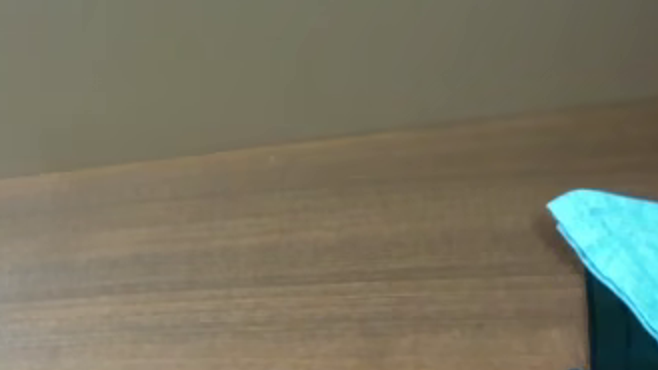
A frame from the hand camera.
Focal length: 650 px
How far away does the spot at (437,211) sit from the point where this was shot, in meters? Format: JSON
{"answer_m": 0.489}
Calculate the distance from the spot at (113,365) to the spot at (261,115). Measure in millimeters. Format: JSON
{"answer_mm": 301}
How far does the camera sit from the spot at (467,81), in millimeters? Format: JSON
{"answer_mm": 594}
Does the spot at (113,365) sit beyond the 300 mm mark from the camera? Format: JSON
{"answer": true}
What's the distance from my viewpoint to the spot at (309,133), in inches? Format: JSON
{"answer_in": 24.9}
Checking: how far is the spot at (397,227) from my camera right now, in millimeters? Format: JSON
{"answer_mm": 478}
